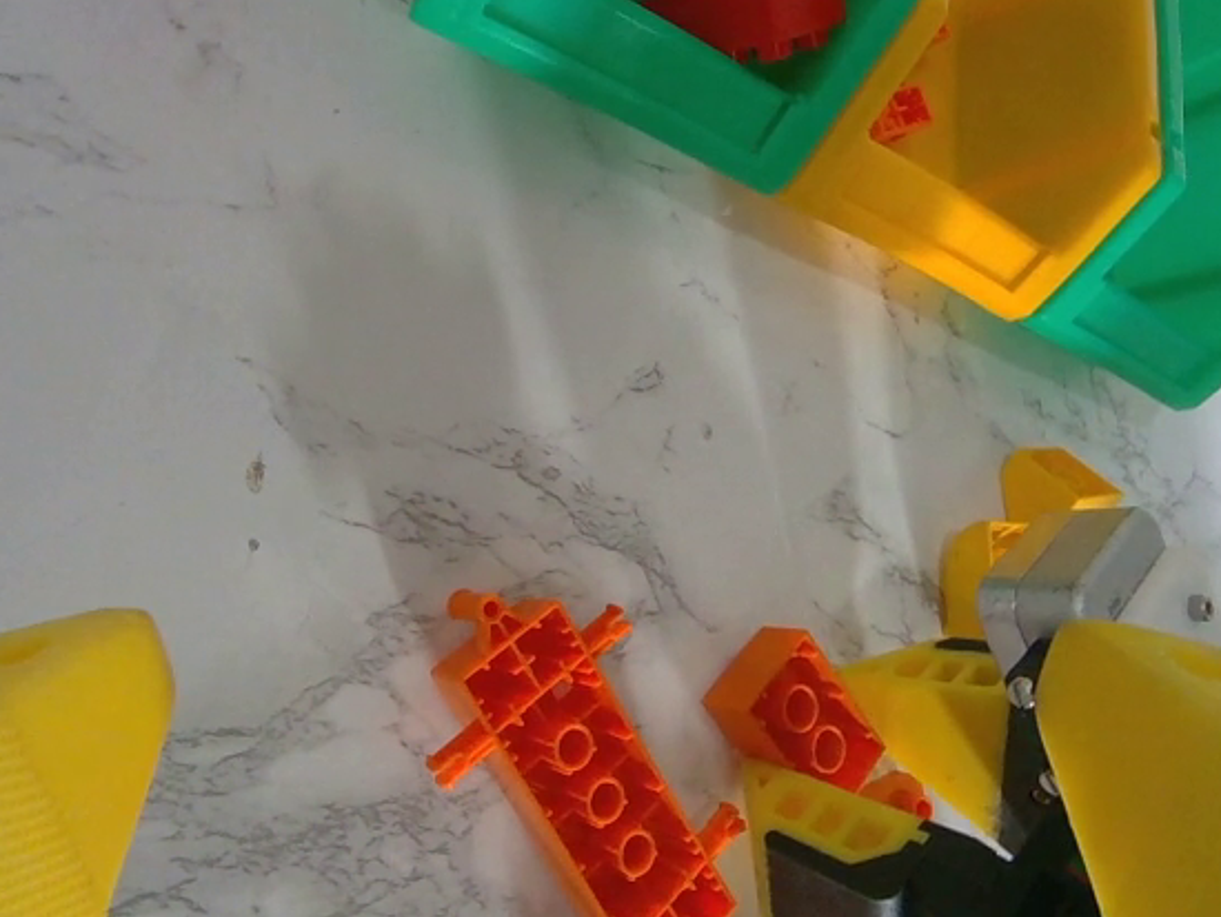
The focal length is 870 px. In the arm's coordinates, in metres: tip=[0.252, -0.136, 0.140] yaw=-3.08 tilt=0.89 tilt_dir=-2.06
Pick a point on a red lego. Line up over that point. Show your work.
Red lego: pixel (767, 14)
Where the gripper would land: (302, 609)
Error right in the picture ≈ 0.092 m
Error up in the picture ≈ 0.154 m
Picture right, in the arm's axes = (cos(yaw), sin(yaw)) = (cos(-3.08), sin(-3.08)) = (-0.998, -0.062)
Picture up, in the arm's axes = (-sin(yaw), cos(yaw)) = (0.062, -0.998)
Move = error right × picture right + error up × picture up = 0.092 × (-0.998, -0.062) + 0.154 × (0.062, -0.998) = (-0.082, -0.159) m
New position = tip + move = (0.252, -0.136) + (-0.082, -0.159) = (0.170, -0.295) m
Length of the move = √((-0.082)² + (-0.159)²) = 0.179 m
Already lined up (within 0.02 m)? 0.179 ≥ 0.02, so no
